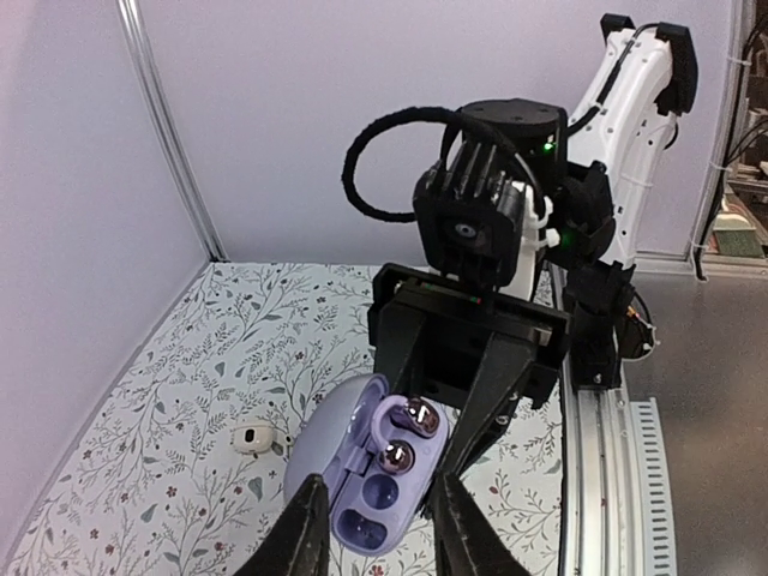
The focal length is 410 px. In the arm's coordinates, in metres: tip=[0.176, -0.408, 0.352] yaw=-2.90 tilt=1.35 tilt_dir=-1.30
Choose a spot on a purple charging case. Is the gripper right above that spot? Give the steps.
Purple charging case: pixel (375, 504)
Going straight down, the gripper lands at: (397, 536)
Error right in the image ≈ -0.007 m
Error up in the image ≈ 0.012 m
Image right, in the arm's axes = (cos(yaw), sin(yaw)) = (cos(-2.90), sin(-2.90)) = (-0.971, -0.239)
Image up, in the arm's axes = (-sin(yaw), cos(yaw)) = (0.239, -0.971)
Move = error right * image right + error up * image up = -0.007 * (-0.971, -0.239) + 0.012 * (0.239, -0.971) = (0.010, -0.010) m
Goal = tip + move = (0.176, -0.408) + (0.010, -0.010) = (0.186, -0.418) m
Distance to move = sqrt(0.010^2 + (-0.010)^2) = 0.014 m
Lined up (within 0.02 m)? 0.014 < 0.02, so yes
